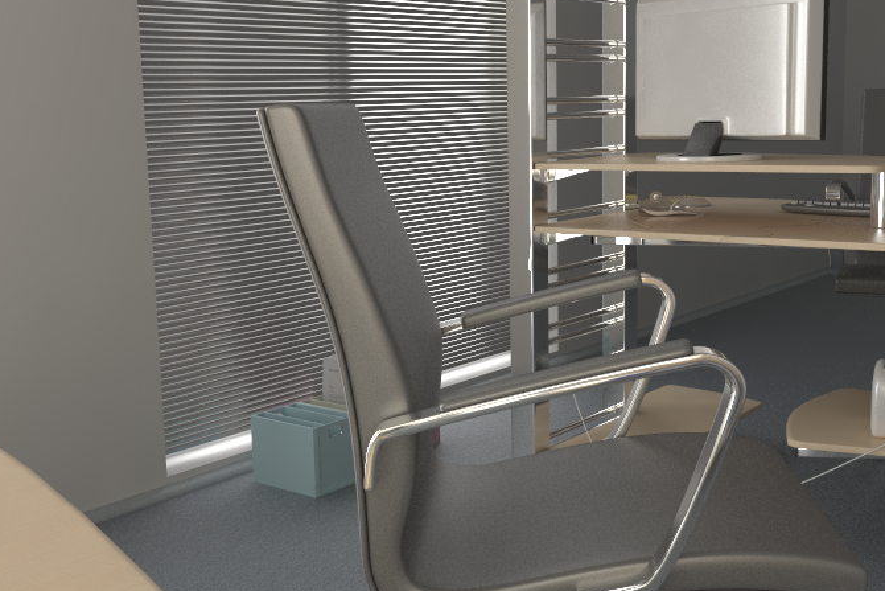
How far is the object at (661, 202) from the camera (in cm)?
321.7
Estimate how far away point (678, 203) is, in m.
3.084
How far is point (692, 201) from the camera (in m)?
3.362
